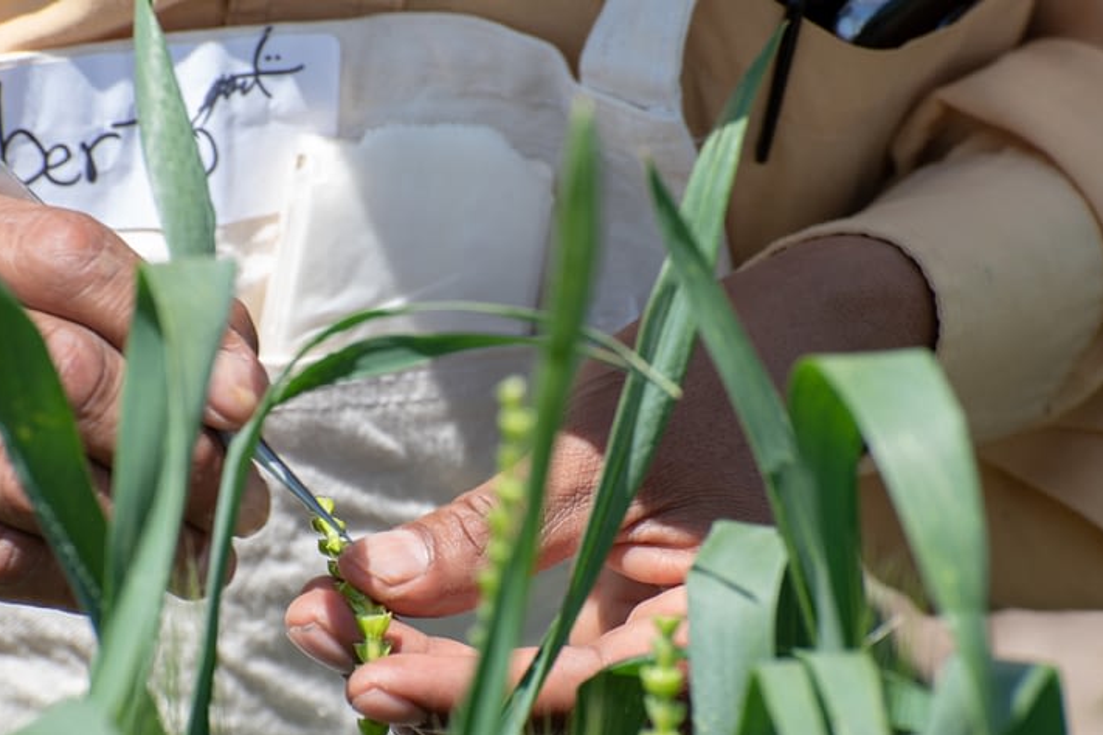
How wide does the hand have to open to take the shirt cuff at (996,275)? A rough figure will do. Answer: 11 centimeters
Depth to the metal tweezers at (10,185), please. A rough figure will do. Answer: 53 centimeters
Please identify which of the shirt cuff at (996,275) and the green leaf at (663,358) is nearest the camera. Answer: the green leaf
